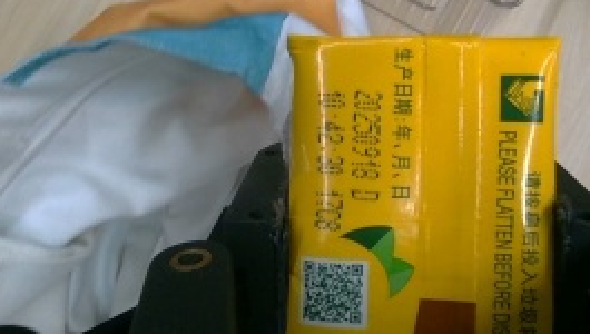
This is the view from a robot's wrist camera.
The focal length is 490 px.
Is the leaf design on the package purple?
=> No, it's green.
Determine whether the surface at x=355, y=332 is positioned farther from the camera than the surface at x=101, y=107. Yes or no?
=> No.
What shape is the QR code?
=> Square.
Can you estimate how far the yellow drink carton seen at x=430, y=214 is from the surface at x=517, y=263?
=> That's roughly 0.016 m.
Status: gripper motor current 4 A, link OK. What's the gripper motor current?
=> The gripper motor current is 4 A.
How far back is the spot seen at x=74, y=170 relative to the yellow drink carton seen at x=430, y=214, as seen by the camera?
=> My estimate is 0.130 m.
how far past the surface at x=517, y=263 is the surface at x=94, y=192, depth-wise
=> Around 0.133 m deeper.
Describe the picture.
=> A yellow package with Chinese and English printing is between black gripper parts, with white, blue and orange fabric beside it on a light surface.
